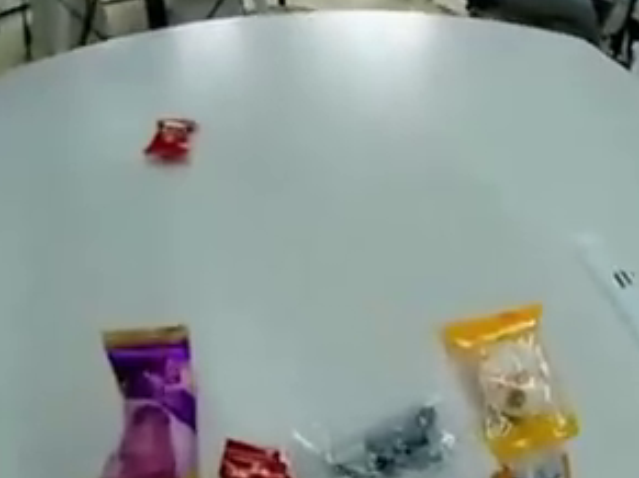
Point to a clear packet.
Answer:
[383,448]

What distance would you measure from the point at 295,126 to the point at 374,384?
21.4cm

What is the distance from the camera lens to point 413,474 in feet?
0.53

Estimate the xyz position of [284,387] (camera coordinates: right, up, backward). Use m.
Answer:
(-0.014, -0.064, -0.194)

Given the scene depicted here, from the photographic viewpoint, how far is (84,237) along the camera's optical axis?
246 millimetres

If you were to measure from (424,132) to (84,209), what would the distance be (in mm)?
258

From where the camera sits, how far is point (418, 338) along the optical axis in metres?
0.22

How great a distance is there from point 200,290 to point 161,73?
276mm

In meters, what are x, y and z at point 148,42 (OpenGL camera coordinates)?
(-0.178, 0.233, -0.473)

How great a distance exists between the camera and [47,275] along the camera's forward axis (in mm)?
223

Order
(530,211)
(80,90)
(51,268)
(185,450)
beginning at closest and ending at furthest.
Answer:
(185,450) < (51,268) < (530,211) < (80,90)

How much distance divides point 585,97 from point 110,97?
54.9 centimetres

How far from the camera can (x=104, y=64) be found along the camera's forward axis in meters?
0.43

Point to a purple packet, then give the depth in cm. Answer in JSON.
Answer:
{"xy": [150, 450], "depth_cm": 14.8}

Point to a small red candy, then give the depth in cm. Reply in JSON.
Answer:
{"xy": [165, 139], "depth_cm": 30.4}

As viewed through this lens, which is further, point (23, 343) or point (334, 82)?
point (334, 82)

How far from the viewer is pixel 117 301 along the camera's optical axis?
21.6 centimetres

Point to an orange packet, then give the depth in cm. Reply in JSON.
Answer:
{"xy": [512, 382], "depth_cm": 18.9}

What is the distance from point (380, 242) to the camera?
26.5 cm

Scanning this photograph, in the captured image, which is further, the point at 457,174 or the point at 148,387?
the point at 457,174

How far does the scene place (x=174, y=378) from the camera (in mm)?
176
